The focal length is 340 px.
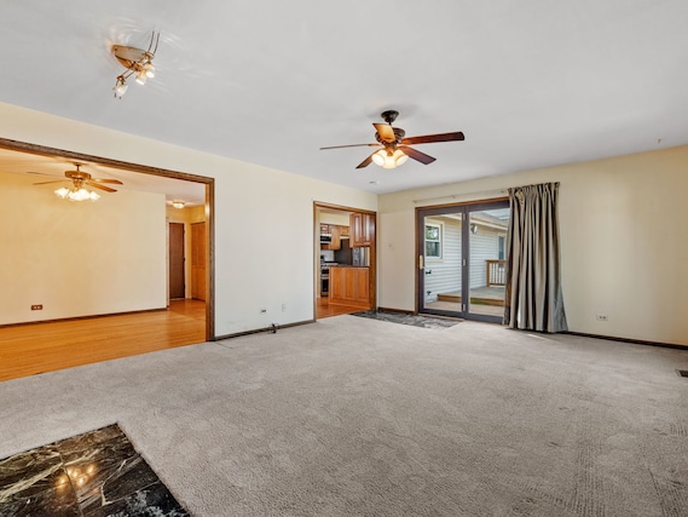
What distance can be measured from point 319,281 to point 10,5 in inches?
317

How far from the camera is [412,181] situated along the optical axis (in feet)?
20.8

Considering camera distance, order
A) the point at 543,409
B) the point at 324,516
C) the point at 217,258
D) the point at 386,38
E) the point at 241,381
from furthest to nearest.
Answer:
the point at 217,258 → the point at 241,381 → the point at 543,409 → the point at 386,38 → the point at 324,516

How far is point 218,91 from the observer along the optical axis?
2.94 metres

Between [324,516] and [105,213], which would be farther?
[105,213]

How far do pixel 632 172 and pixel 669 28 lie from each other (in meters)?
3.21

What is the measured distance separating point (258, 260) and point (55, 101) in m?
3.00

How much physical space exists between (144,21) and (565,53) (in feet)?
9.33

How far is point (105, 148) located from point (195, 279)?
623 cm

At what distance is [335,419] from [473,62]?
2840 mm

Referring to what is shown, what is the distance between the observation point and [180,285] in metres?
9.53

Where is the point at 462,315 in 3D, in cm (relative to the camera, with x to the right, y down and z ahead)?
(227, 110, 653)

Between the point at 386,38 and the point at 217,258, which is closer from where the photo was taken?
the point at 386,38

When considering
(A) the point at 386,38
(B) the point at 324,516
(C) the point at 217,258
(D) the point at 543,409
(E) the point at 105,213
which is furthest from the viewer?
(E) the point at 105,213

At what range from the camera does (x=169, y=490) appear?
5.57 feet

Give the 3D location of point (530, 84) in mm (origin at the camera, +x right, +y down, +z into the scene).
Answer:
(1563, -1466, 2866)

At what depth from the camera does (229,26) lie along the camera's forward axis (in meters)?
2.12

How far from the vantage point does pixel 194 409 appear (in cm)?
260

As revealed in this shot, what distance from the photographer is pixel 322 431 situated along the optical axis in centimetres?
230

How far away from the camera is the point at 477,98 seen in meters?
3.11

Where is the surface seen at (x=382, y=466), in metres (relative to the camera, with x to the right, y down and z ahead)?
(0.22, 1.18, 1.92)

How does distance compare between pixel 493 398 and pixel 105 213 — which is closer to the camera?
pixel 493 398

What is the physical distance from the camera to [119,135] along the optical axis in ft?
12.7
